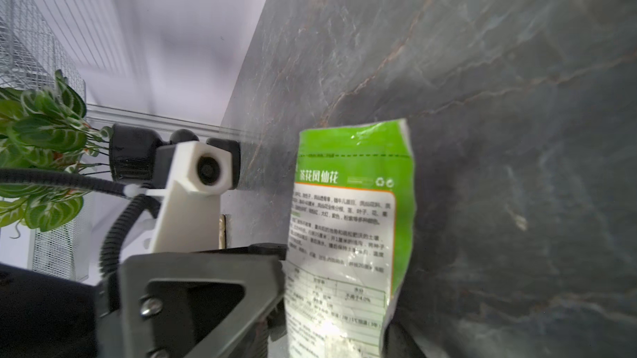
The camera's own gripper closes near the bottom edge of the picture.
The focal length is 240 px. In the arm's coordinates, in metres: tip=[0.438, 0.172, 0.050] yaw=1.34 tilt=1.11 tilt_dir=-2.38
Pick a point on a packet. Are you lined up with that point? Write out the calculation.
Packet: pixel (354, 204)
Where the gripper would land if lowered straight down: (325, 337)
Gap right in the picture ≈ 0.015 m
Gap up in the picture ≈ 0.050 m
Picture right, in the arm's axes = (cos(yaw), sin(yaw)) = (cos(1.34), sin(1.34)) = (0.229, 0.973)
Picture up, in the arm's axes = (-sin(yaw), cos(yaw)) = (-0.973, 0.229)
Move = gap right * picture right + gap up * picture up = 0.015 * (0.229, 0.973) + 0.050 * (-0.973, 0.229) = (-0.045, 0.026) m
New position = tip + move = (0.438, 0.172) + (-0.045, 0.026) = (0.393, 0.198) m
Distance to move = sqrt((-0.045)^2 + 0.026^2) = 0.052 m
Lined up (within 0.02 m)? 0.052 >= 0.02, so no
